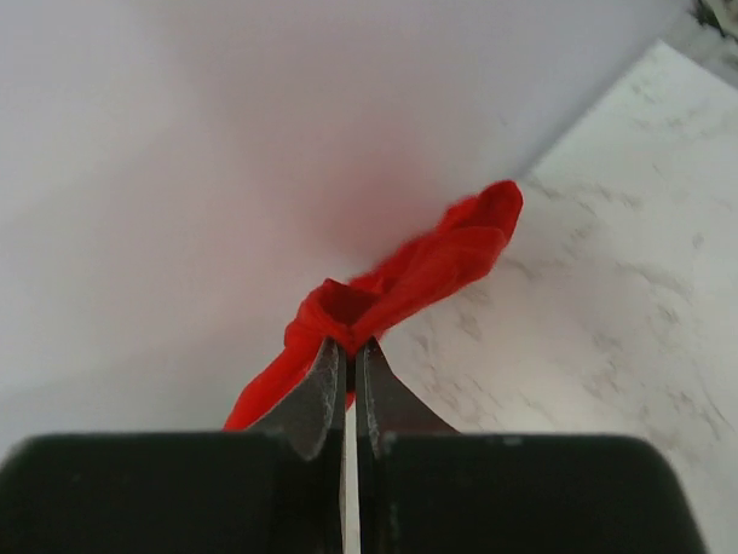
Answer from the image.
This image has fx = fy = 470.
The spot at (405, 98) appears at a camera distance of 47.3cm.
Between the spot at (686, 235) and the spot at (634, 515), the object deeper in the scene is the spot at (686, 235).
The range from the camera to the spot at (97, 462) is 3.2cm.
